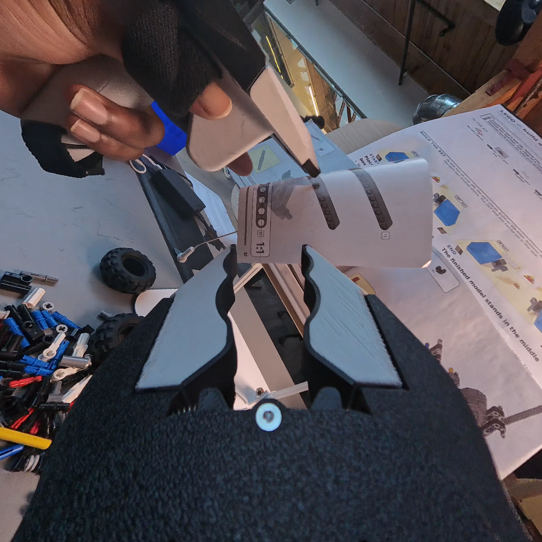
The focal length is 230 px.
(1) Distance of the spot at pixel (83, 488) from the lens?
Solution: About 42 mm.
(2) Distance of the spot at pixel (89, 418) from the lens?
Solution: About 55 mm.
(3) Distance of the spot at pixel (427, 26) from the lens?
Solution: About 3060 mm.
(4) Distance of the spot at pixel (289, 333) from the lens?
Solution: About 2389 mm.
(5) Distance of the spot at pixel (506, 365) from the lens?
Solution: About 189 mm.
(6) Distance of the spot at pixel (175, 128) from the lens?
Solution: About 530 mm.
